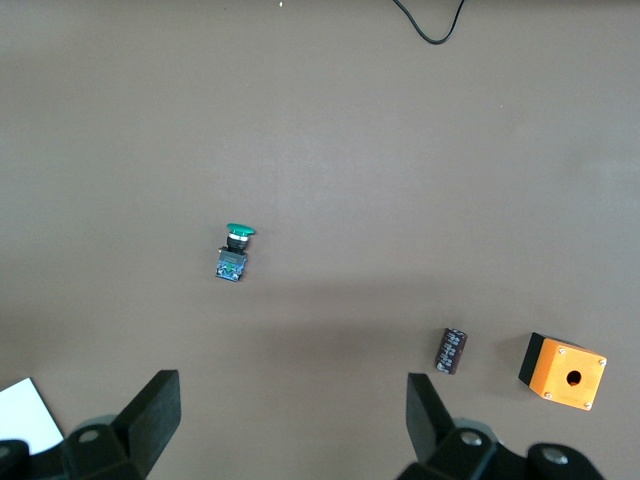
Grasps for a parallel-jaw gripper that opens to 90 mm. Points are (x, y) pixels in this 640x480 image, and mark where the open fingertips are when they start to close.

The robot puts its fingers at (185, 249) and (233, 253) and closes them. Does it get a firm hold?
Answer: No

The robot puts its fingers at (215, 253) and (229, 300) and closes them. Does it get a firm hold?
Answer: No

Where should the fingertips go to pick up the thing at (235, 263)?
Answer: [[217, 246], [255, 257]]

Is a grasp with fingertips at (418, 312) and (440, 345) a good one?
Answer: No

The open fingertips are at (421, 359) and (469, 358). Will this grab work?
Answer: Yes

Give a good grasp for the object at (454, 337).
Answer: [[426, 343], [470, 353]]

